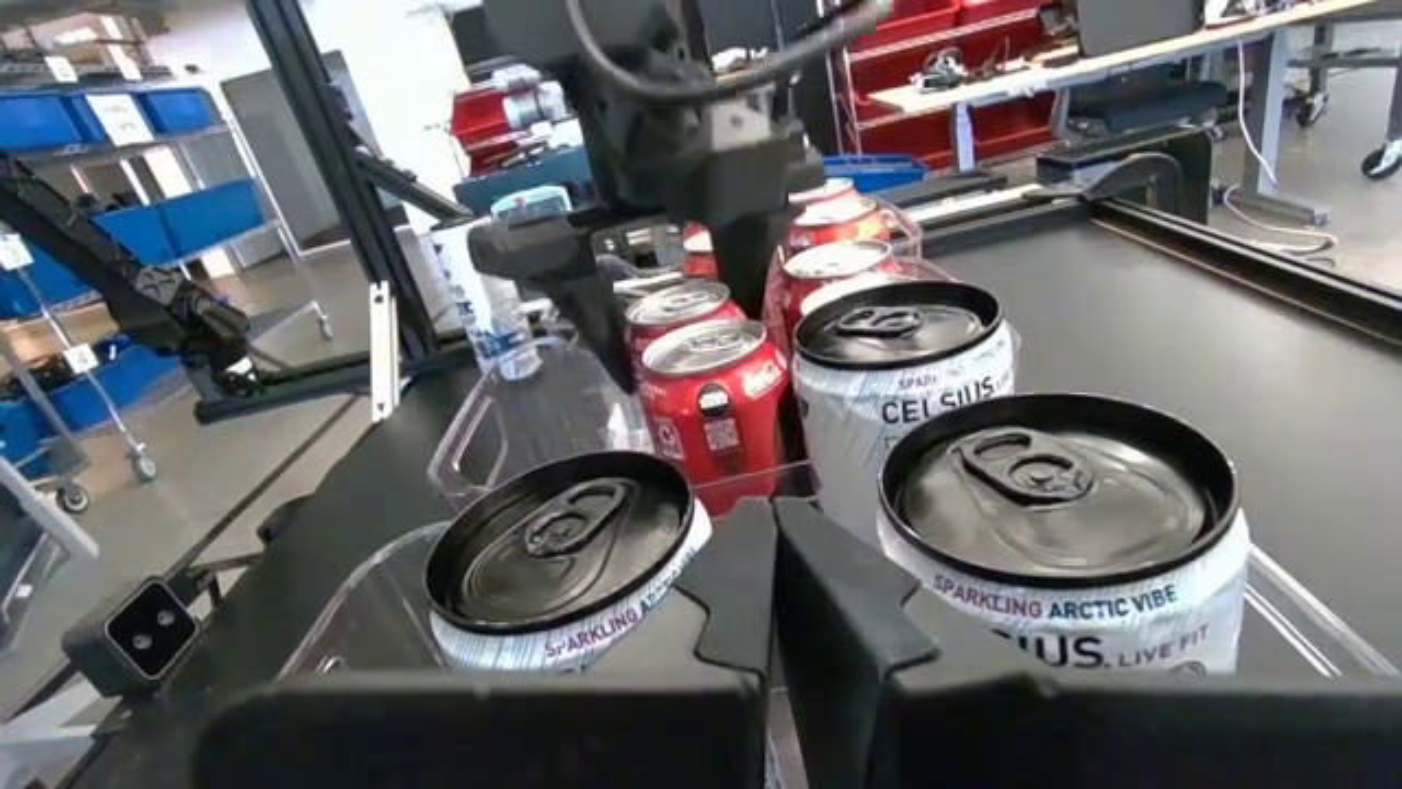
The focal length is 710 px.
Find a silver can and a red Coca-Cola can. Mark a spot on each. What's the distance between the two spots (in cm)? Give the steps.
Silver can: pixel (903, 358), depth ≈ 16.8 cm
Red Coca-Cola can: pixel (693, 303), depth ≈ 34.8 cm
Difference across the image ≈ 6.5 cm
Depth difference = 34.8 − 16.8 = 18.0 cm
Straight-line distance = √(difference across the image² + depth difference²) = √(6.5² + 18.0²) = 19.1 cm
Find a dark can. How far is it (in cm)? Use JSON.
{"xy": [1063, 518], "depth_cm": 11.0}
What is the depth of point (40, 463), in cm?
325.5
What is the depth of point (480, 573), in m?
0.134
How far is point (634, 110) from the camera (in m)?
0.289
